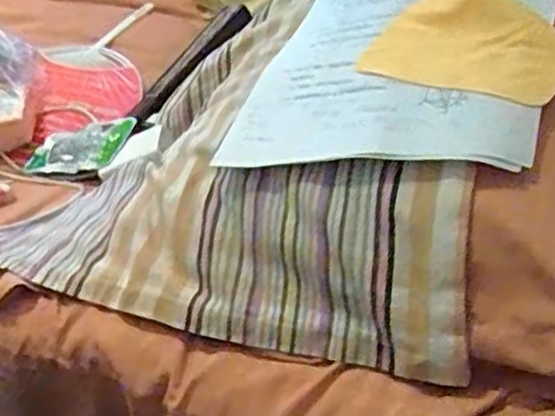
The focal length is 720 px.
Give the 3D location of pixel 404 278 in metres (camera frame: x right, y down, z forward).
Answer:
(0.076, 0.042, 0.424)

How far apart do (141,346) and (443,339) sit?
8.47 inches

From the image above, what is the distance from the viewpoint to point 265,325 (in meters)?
0.464

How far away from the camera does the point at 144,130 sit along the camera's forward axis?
696mm

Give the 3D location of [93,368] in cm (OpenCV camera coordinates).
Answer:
(-13.0, 11.4, 51.6)

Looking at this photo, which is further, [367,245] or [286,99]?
[286,99]

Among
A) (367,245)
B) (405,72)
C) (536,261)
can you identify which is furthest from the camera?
(405,72)

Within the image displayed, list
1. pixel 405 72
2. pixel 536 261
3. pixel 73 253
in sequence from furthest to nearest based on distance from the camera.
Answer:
pixel 73 253 → pixel 405 72 → pixel 536 261

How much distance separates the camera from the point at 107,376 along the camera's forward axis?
511 mm

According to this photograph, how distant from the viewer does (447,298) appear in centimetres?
40.5

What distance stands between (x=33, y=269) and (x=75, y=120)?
261 mm

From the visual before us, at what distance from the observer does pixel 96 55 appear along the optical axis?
0.883 m

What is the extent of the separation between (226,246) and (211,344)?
0.067 m

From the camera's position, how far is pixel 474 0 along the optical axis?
491 millimetres

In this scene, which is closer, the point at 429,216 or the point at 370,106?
the point at 429,216

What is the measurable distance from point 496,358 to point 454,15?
0.804 feet

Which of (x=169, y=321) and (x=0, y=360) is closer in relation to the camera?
(x=169, y=321)

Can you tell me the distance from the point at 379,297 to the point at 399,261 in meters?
0.027

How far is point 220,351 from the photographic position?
1.564 feet

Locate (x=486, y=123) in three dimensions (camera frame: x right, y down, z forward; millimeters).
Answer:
(127, -52, 429)

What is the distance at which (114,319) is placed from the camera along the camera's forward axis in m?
0.521

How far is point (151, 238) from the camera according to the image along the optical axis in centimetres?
53.8

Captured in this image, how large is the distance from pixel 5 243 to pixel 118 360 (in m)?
0.156
